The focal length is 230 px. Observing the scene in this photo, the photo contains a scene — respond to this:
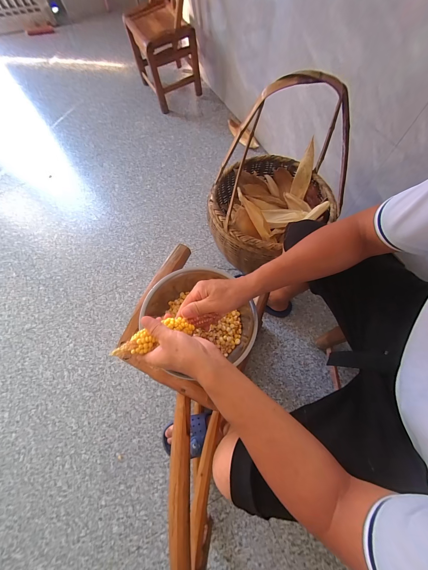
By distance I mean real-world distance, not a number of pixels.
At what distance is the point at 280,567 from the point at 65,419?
29.30 inches

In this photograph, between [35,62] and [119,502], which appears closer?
[119,502]

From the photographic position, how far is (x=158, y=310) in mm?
537

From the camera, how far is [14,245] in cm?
101.0

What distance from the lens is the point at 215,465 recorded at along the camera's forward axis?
345mm

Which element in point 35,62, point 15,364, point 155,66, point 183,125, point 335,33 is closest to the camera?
point 335,33

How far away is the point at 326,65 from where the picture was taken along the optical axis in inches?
26.27

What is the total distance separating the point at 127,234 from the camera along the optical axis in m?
1.026

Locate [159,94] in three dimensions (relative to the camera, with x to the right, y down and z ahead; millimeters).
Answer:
(-278, -965, 1173)

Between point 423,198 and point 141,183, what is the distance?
110.9 centimetres

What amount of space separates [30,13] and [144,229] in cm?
174.1

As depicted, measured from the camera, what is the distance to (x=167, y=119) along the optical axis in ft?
4.158

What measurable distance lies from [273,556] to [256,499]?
1.726 ft

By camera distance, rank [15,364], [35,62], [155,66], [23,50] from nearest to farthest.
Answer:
1. [15,364]
2. [155,66]
3. [35,62]
4. [23,50]

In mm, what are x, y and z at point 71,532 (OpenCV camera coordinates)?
(-404, 699, 655)

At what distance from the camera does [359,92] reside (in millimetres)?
647

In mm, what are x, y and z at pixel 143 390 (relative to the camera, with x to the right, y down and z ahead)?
(-239, 360, 788)

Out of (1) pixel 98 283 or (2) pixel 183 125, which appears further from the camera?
(2) pixel 183 125

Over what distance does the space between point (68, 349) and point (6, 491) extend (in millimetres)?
421

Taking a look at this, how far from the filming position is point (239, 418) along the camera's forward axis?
295 millimetres

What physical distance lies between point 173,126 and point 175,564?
1.567m

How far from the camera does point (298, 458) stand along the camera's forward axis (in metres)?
0.279

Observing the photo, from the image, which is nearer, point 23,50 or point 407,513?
point 407,513
